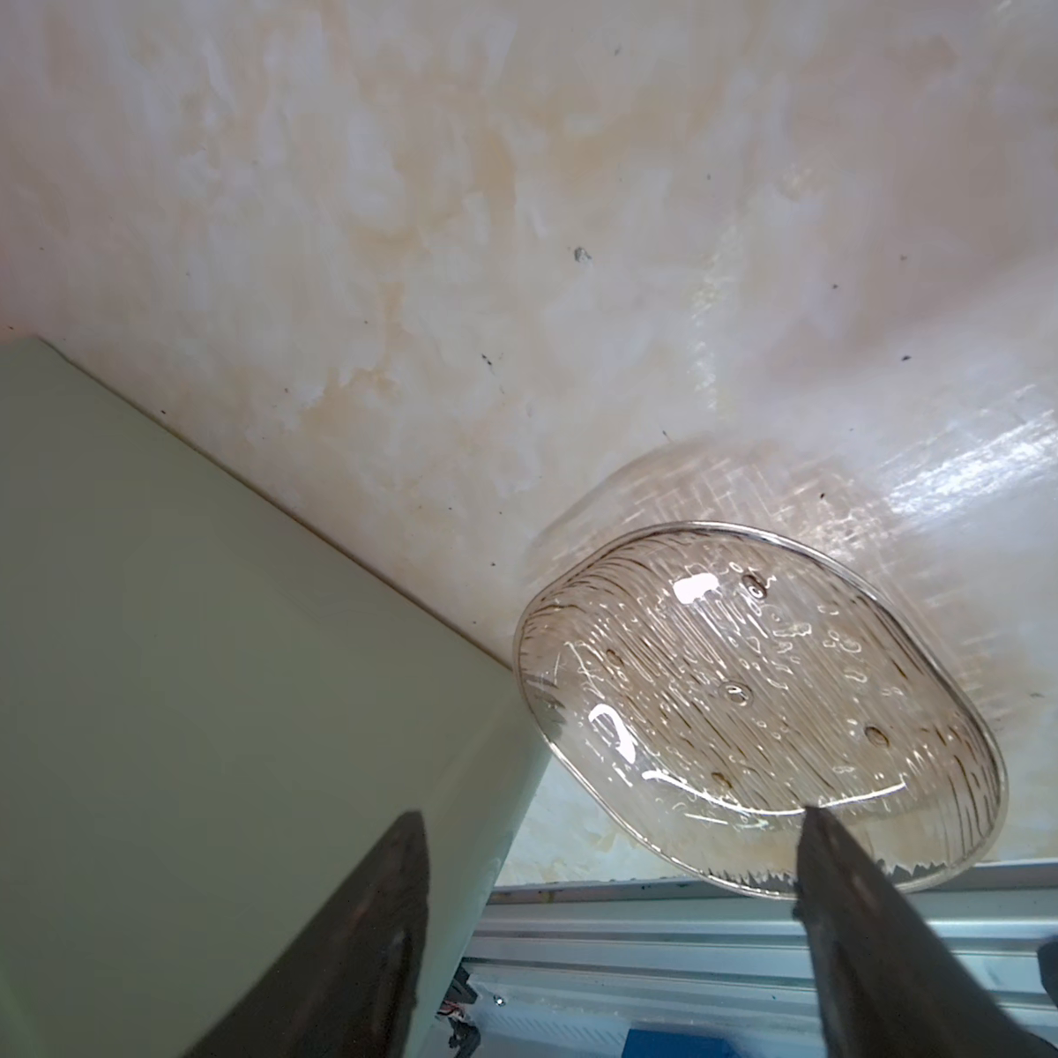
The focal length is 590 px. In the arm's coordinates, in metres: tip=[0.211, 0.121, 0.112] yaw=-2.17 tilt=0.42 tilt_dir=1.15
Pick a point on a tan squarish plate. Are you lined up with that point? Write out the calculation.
Tan squarish plate: pixel (728, 685)
Going straight down, the gripper lands at: (745, 527)
Error right in the picture: about 0.002 m
Error up in the picture: about -0.060 m
Picture right, in the arm's axes = (cos(yaw), sin(yaw)) = (cos(-2.17), sin(-2.17)) = (-0.564, -0.826)
Picture up, in the arm's axes = (-sin(yaw), cos(yaw)) = (0.826, -0.564)
Move = error right * picture right + error up * picture up = 0.002 * (-0.564, -0.826) + (-0.060) * (0.826, -0.564) = (-0.051, 0.032) m
Goal = tip + move = (0.211, 0.121) + (-0.051, 0.032) = (0.160, 0.153) m
Distance to move = sqrt((-0.051)^2 + 0.032^2) = 0.060 m
Lined up (within 0.02 m)? 0.060 >= 0.02, so no
